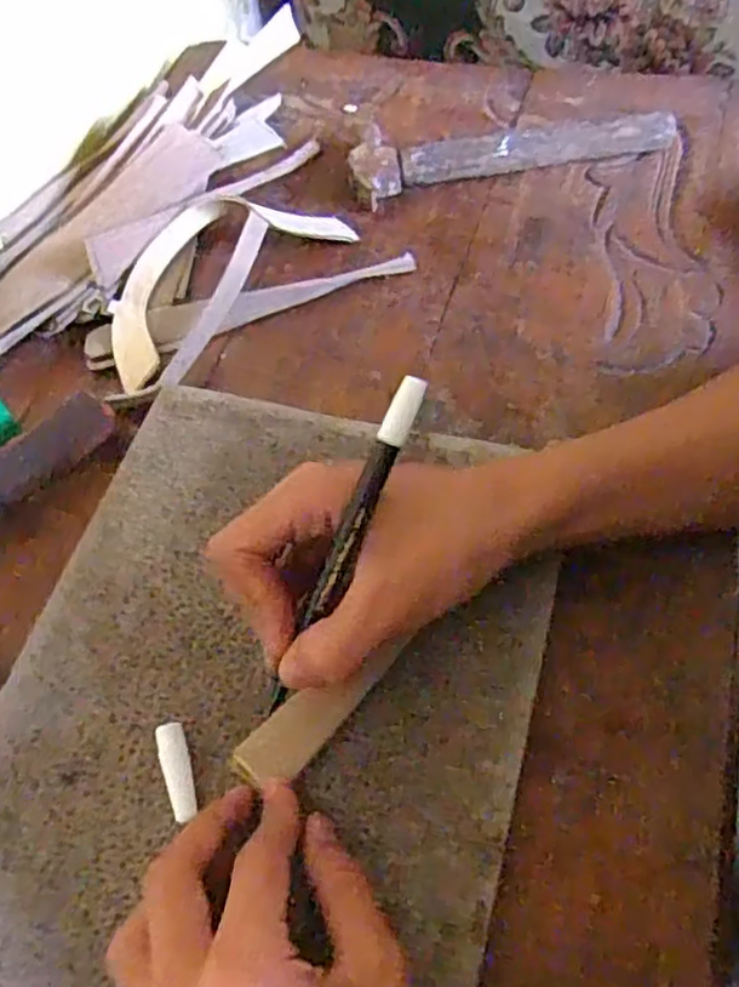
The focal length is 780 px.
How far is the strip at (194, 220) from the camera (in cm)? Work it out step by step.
Edge pixels: (123, 395), (342, 221)
Actual size ≈ 16.8 cm
Apparent size = √((342 − 123)² + (395 − 221)²) = 280 px
Distance from the camera = focal length × actual size / apparent size = 780 × 16.8 / 280 = 46.8 cm
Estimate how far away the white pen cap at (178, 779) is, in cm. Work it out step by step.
Edge pixels: (166, 723), (189, 821)
Actual size ≈ 3.9 cm
Apparent size = √((189 − 166)² + (821 − 723)²) = 101 px
Distance from the camera = focal length × actual size / apparent size = 780 × 3.9 / 101 = 30.1 cm
